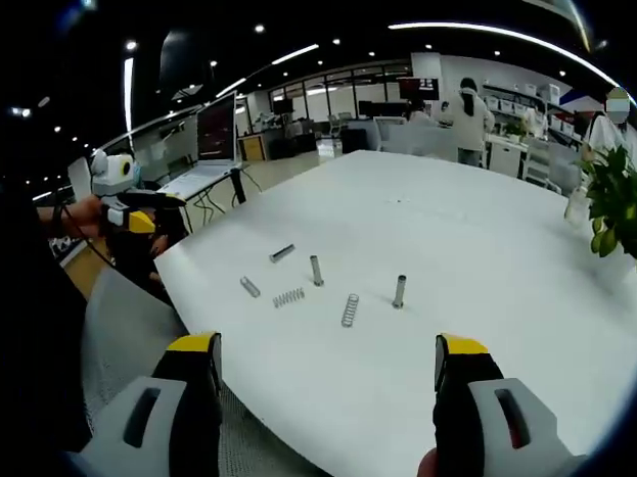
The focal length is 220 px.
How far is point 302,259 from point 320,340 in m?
0.19

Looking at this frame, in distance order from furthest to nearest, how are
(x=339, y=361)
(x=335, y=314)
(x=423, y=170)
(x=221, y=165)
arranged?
(x=423, y=170) → (x=221, y=165) → (x=335, y=314) → (x=339, y=361)

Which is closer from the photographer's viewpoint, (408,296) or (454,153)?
(408,296)

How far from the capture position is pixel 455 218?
471mm

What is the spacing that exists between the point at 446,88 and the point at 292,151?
4227mm

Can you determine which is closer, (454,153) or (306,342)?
(306,342)

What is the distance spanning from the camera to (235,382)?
0.735 ft

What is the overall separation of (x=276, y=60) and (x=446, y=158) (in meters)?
5.24

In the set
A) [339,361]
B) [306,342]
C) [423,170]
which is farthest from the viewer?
[423,170]

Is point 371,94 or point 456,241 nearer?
point 456,241

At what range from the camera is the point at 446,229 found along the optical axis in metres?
0.44

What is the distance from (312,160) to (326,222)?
406.8cm

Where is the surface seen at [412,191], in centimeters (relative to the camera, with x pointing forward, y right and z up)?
(62.9, 29.6, 15.0)

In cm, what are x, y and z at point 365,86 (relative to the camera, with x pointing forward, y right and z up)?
(479.8, 126.1, 421.4)

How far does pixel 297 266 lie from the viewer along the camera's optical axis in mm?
411

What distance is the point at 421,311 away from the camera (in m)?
0.28

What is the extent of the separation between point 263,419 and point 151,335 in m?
0.23

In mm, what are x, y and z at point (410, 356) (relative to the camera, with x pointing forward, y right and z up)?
(225, 115, -149)

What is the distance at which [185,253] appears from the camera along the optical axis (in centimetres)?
51.9

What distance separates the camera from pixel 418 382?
7.61 inches

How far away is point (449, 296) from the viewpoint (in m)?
0.29

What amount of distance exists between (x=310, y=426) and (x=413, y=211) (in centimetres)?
51.3

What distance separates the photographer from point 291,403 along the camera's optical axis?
0.648 feet
